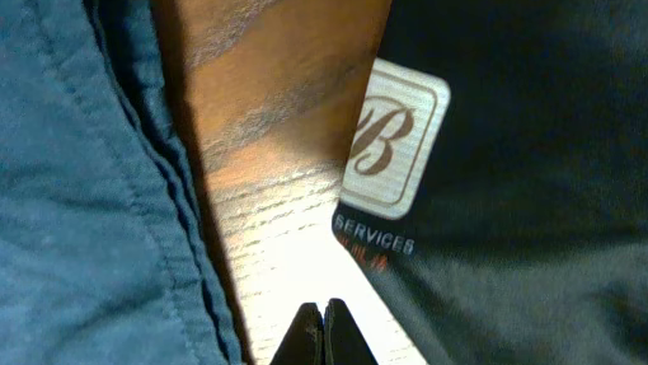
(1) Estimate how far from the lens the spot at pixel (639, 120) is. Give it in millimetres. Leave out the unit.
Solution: 97
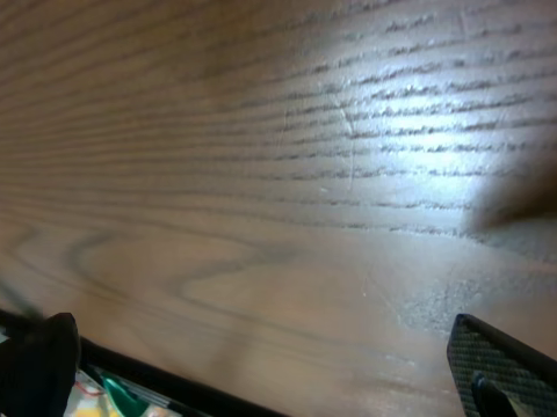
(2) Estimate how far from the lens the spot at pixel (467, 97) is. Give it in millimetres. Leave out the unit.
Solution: 80
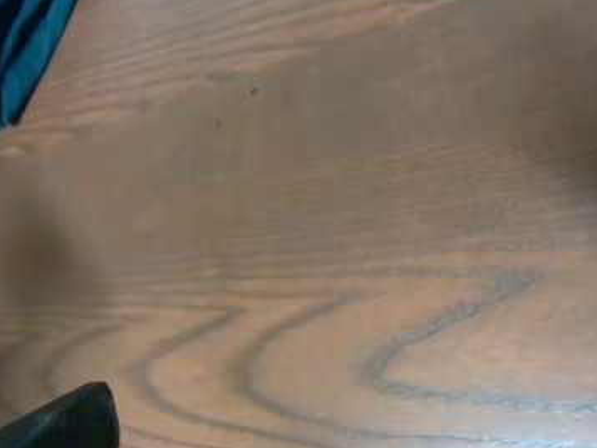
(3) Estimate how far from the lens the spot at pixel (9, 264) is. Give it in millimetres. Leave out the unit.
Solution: 549
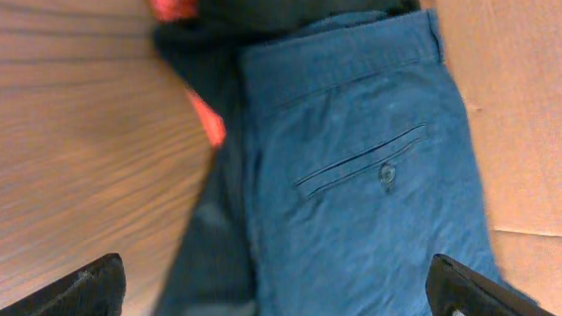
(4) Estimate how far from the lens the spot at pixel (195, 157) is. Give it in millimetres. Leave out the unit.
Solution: 228
